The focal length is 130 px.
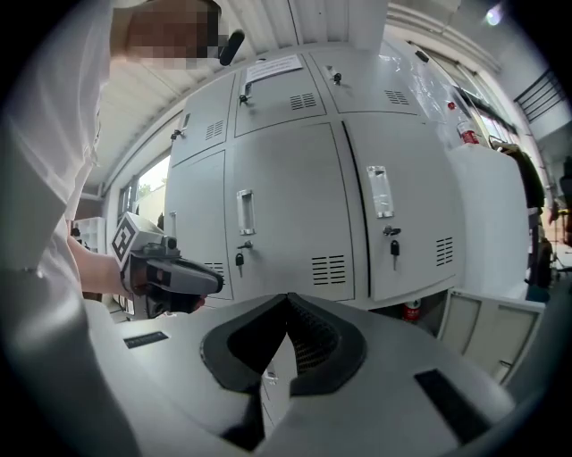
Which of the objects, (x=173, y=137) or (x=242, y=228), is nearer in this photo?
(x=242, y=228)

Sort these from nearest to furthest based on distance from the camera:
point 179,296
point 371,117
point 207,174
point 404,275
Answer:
point 179,296, point 404,275, point 371,117, point 207,174

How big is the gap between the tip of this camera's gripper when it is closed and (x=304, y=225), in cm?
19.1

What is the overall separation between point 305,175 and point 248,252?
0.718 feet

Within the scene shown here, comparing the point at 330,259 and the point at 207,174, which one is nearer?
the point at 330,259

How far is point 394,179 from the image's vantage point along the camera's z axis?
0.229m

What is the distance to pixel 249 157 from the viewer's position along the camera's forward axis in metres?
0.317

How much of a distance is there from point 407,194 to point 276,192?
0.938 ft

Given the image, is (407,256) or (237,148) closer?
(407,256)

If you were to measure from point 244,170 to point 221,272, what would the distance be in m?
0.269

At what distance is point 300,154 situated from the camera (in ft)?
0.948

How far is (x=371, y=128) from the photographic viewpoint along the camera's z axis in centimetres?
24.3

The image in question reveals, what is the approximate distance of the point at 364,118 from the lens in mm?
249

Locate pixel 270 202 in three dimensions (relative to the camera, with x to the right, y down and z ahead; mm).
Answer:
(-37, -60, 300)

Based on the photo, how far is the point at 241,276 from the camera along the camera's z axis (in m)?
0.309

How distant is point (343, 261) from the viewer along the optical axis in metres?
0.263

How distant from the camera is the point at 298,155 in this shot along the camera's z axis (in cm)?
29.0

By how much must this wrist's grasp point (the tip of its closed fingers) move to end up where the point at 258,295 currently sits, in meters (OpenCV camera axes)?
(-0.059, 0.107, 0.191)

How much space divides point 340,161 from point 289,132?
0.148 meters

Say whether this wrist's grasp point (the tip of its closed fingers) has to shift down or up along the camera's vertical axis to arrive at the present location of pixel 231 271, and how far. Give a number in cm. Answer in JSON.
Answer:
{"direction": "down", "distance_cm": 5.5}

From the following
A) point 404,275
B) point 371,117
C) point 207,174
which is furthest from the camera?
point 207,174

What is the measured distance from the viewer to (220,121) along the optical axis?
1.149 feet

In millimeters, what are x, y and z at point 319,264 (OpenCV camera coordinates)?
(69, 76, 273)

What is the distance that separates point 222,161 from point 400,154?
1.479 ft

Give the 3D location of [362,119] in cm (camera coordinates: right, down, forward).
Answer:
(18.5, -26.8, 25.0)

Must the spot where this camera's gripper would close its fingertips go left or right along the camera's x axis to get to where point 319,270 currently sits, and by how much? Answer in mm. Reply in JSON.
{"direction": "right", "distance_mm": 76}

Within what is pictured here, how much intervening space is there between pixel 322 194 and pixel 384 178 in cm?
13.6
